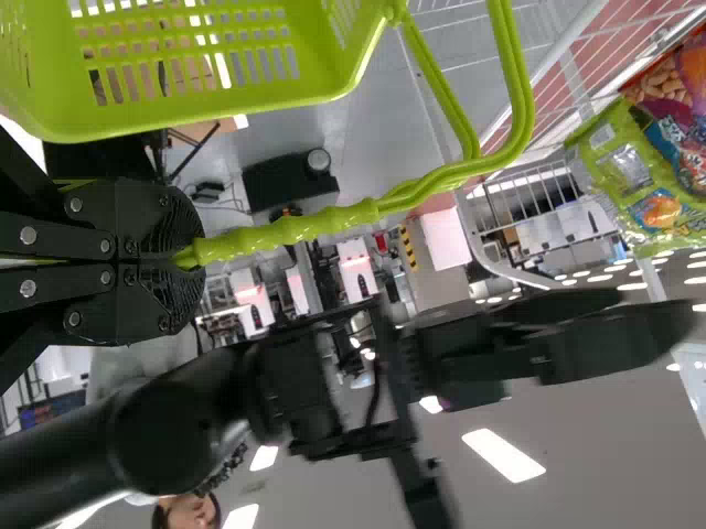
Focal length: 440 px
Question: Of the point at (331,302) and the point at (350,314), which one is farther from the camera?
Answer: the point at (331,302)

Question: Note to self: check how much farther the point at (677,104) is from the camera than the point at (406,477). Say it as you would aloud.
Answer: fourteen centimetres

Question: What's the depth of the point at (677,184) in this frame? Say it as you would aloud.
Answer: fifty-two centimetres

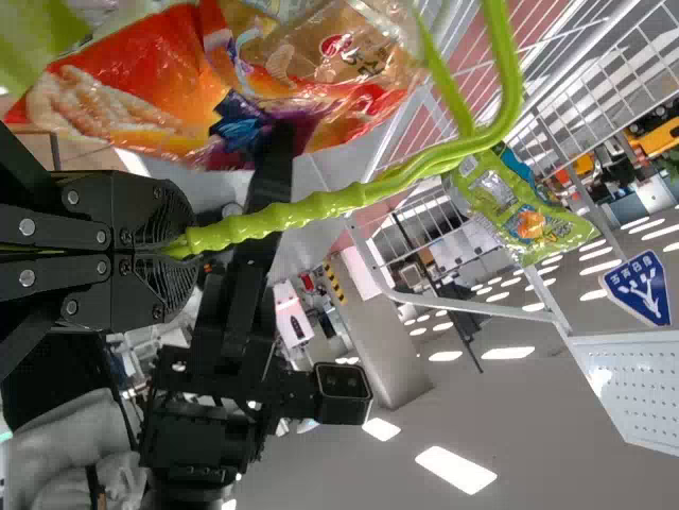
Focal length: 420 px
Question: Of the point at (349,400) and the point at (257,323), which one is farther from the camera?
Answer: the point at (349,400)

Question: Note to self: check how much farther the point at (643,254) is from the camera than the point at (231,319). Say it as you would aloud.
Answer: two hundred thirty-nine centimetres

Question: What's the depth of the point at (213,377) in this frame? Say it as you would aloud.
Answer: thirty centimetres

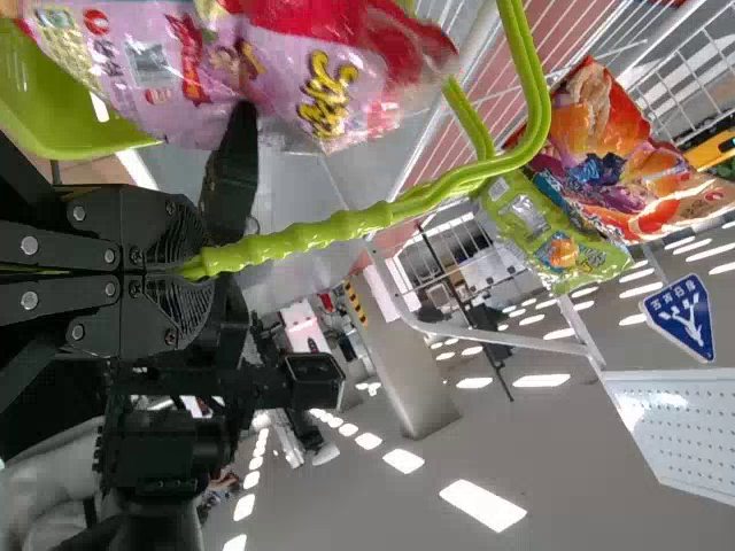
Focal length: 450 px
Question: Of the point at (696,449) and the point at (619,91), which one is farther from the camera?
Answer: the point at (696,449)

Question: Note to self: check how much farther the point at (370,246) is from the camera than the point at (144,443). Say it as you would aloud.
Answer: thirty-five centimetres

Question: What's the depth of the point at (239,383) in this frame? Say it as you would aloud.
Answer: thirty-four centimetres

